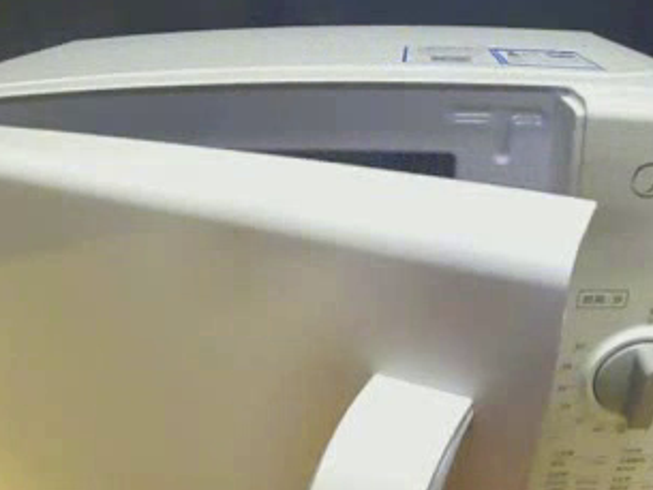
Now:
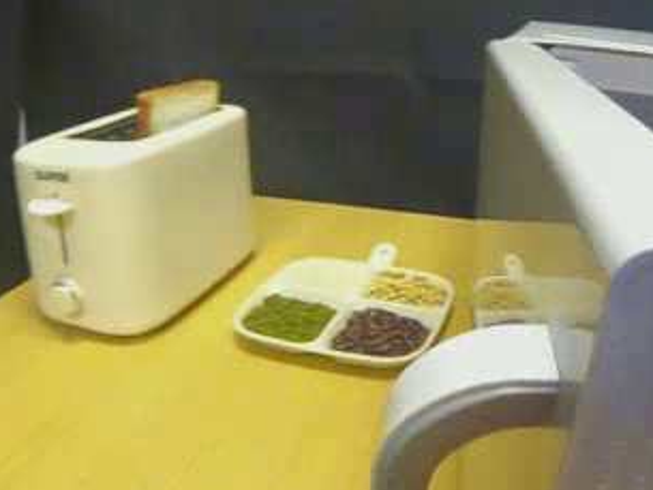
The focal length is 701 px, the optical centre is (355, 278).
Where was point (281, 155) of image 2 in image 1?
out of view
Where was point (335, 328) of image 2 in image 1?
out of view
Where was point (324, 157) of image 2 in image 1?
out of view
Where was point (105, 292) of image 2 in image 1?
out of view
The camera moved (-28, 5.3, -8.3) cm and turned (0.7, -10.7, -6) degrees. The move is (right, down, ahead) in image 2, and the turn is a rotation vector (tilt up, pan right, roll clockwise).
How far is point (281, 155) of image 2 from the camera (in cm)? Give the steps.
Same point in image 1: out of view, so can't triangulate
Depth by eye ≈ 87.0 cm
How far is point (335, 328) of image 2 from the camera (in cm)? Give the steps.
Same point in image 1: out of view, so can't triangulate
Depth by eye ≈ 52.0 cm
